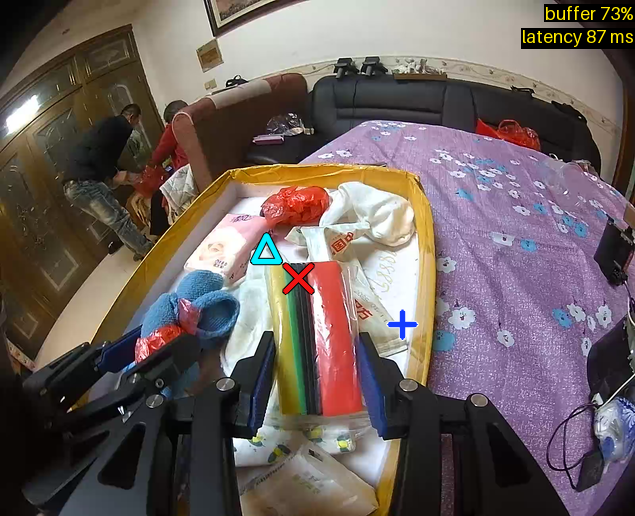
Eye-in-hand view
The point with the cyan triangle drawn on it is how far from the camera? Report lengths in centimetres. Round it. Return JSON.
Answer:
{"estimate_cm": 18}
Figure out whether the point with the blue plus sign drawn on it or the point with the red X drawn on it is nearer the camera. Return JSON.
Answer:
{"estimate": "point with the red X drawn on it"}
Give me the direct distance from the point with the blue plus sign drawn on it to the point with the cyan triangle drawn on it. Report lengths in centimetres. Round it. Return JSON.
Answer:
{"estimate_cm": 11}
